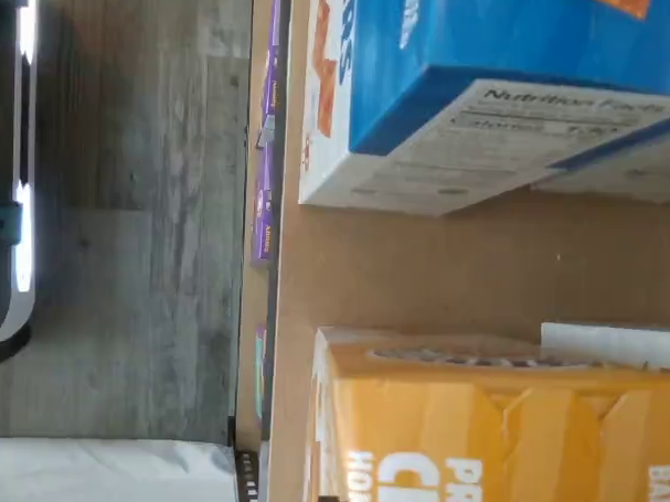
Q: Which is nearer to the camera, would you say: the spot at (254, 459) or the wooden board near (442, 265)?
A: The wooden board near (442, 265).
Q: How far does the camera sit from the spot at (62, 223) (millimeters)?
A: 999 mm.
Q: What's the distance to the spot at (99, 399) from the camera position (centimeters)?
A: 99 cm.
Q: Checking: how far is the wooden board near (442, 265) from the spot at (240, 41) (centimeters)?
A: 82 cm.
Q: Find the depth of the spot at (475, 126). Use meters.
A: 0.16 m.
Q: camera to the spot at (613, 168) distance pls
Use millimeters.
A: 274 mm.
